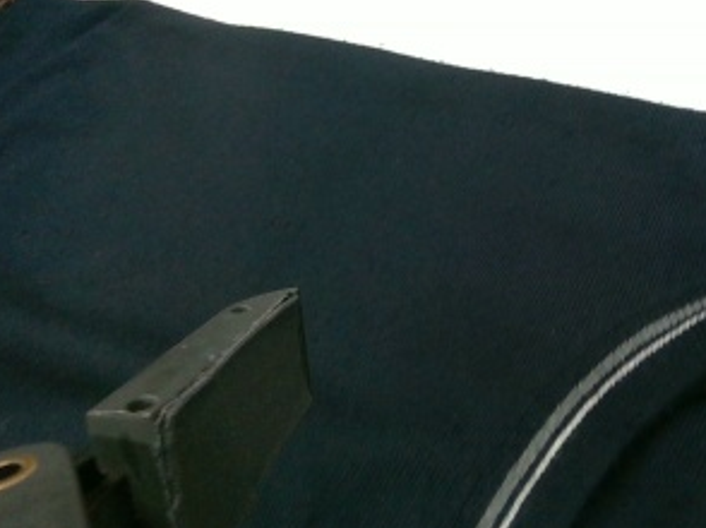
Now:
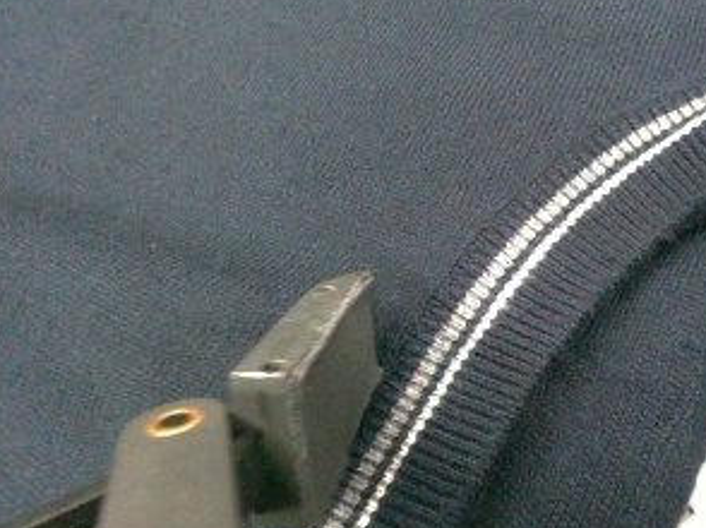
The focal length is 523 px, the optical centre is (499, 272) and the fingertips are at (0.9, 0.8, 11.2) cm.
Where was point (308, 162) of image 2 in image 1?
[413, 340]
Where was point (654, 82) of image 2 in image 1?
[659, 289]
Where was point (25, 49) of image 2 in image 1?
[220, 249]
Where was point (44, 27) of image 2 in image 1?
[232, 232]
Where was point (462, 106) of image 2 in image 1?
[524, 303]
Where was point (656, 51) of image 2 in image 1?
[661, 265]
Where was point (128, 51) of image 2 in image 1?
[289, 250]
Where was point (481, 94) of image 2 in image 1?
[537, 293]
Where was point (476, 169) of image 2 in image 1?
[533, 351]
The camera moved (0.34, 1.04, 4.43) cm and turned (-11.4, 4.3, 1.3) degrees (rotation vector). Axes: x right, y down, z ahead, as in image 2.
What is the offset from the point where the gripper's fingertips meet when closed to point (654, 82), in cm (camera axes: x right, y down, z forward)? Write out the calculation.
Match in image 1: (659, 289)
Lens distortion: small
With the camera's turn undone = (659, 289) rotated by (11.4, -4.3, -1.3) degrees = (618, 182)
Parallax in y = 182 - 82 = 100 px
Pixels from centre = 182 - 272 = -90 px
Depth = (focal length * move down - pixels from centre * move ahead) / parallax = (523 * 1.04 - (-90) * 4.43) / 100 = (543.92 - (-398.7)) / 100 = 942.62 / 100 = 9.4 cm
Right of the camera = (x - centre x) * depth / focal length = (654 - 499) * 9.4 / 523 = 2.8 cm
Down from the camera = (y - centre y) * depth / focal length = (82 - 272) * 9.4 / 523 = -3.4 cm
Offset = (right, down, depth) - fingertips = (2.8, -3.4, 9.4) - (0.9, 0.8, 11.2) = (1.9, -4.2, -1.8) cm
Between the fingers? no
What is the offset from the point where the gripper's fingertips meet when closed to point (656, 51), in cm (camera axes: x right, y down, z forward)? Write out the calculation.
Match in image 1: (661, 265)
Lens distortion: small
With the camera's turn undone = (661, 265) rotated by (11.4, -4.3, -1.3) degrees = (621, 157)
Parallax in y = 157 - 51 = 106 px
Pixels from centre = 157 - 272 = -115 px
Depth = (focal length * move down - pixels from centre * move ahead) / parallax = (523 * 1.04 - (-115) * 4.43) / 106 = (543.92 - (-509.45)) / 106 = 1053.37 / 106 = 9.9 cm
Right of the camera = (x - centre x) * depth / focal length = (656 - 499) * 9.9 / 523 = 3.0 cm
Down from the camera = (y - centre y) * depth / focal length = (51 - 272) * 9.9 / 523 = -4.2 cm
Offset = (right, down, depth) - fingertips = (3.0, -4.2, 9.9) - (0.9, 0.8, 11.2) = (2.1, -5.0, -1.3) cm
Between the fingers? no
